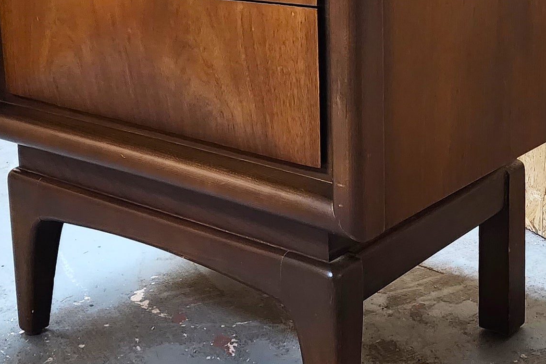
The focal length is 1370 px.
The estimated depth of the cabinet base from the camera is 1.46 m.
